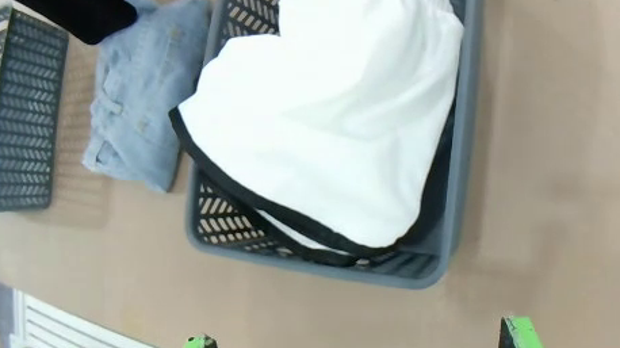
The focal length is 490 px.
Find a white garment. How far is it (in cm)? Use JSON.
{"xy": [321, 114], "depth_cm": 33.1}
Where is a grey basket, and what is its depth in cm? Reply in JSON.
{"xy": [8, 56], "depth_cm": 51.2}
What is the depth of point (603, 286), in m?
0.42
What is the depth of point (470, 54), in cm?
33.3
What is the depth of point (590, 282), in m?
0.42
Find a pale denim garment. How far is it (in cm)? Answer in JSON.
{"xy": [149, 62], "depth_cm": 49.4}
